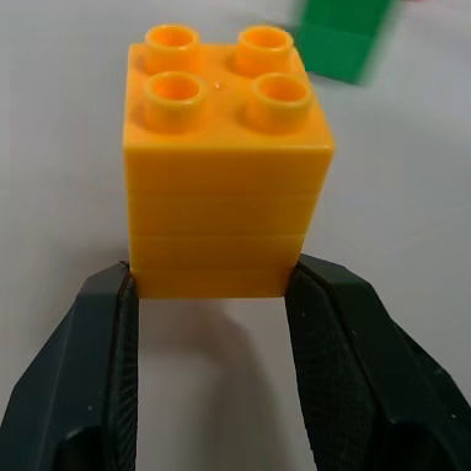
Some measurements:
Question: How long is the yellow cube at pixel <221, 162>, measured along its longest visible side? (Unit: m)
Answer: ~0.051 meters

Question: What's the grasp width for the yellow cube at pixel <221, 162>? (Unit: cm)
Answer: ~3.3 centimeters

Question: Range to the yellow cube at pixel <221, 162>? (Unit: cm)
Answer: ~7.7 centimeters

